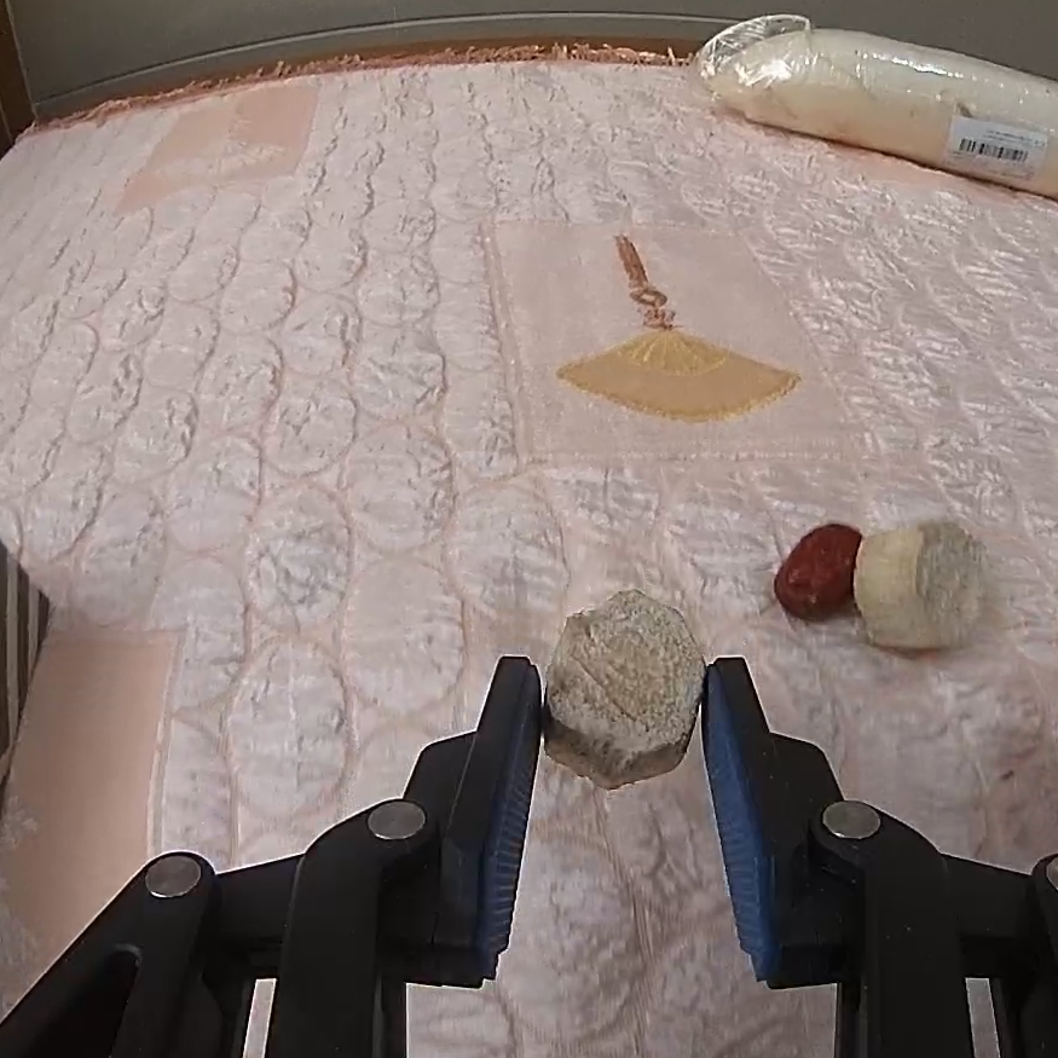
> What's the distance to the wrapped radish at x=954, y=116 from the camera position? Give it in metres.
0.321m.
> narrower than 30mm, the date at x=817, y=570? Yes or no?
Yes.
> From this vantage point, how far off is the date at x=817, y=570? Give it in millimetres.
172mm.
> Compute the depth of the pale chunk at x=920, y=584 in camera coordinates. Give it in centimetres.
15.8cm.
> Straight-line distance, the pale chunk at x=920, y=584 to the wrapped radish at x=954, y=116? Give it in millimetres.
295mm.
